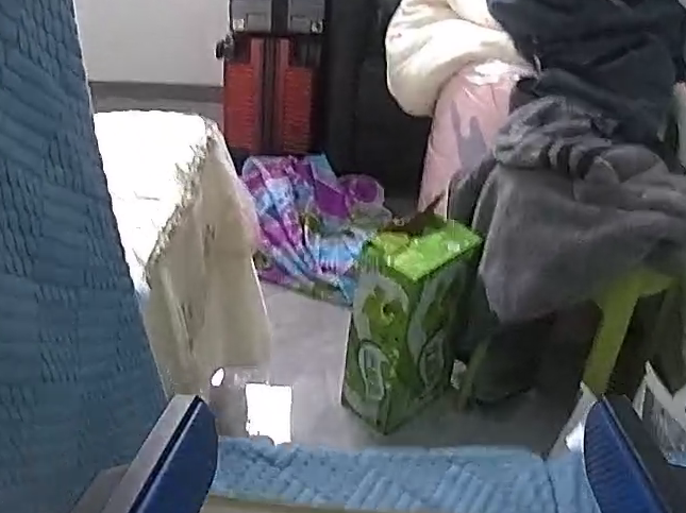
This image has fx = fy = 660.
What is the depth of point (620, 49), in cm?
107.0
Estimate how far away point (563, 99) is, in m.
1.040
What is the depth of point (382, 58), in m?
1.587
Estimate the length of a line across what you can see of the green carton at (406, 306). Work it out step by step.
True size: about 39.4 cm
Edges: (378, 431), (428, 214)
Size in pixels = sqrt((428 - 378)^2 + (431 - 214)^2) = 223 px
